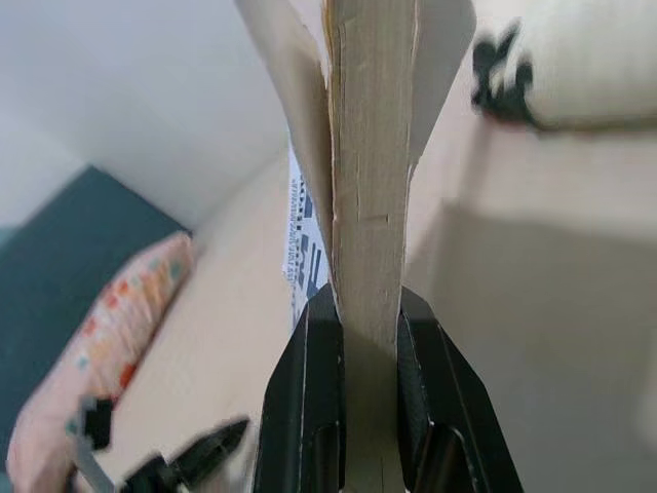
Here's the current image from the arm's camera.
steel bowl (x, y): not found
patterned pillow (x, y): column 91, row 348
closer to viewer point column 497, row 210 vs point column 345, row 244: point column 345, row 244
